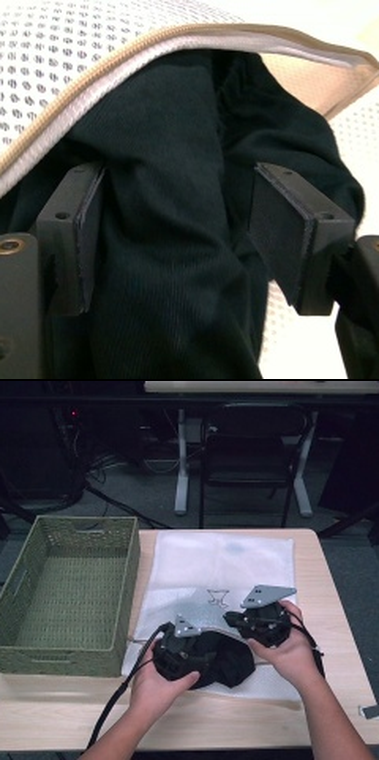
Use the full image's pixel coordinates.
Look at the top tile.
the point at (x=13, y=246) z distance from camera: 0.067m
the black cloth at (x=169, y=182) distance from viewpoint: 0.086m
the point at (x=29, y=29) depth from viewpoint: 0.100m
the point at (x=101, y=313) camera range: 0.080m
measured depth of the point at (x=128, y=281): 0.079m
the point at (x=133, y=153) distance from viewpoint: 0.087m
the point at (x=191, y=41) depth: 0.099m
